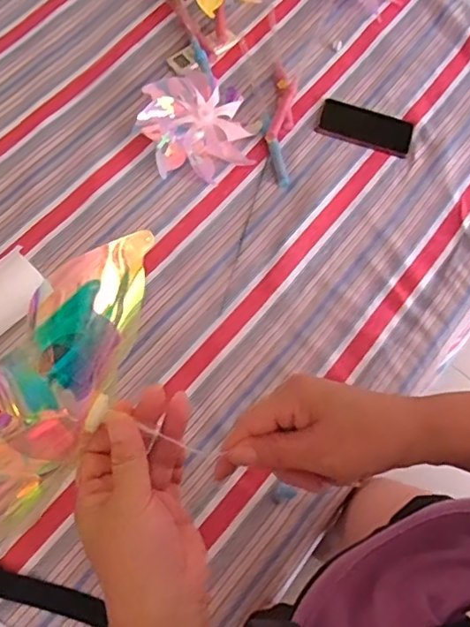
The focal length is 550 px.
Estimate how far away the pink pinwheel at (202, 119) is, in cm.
94.3
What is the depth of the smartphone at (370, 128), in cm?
99.4
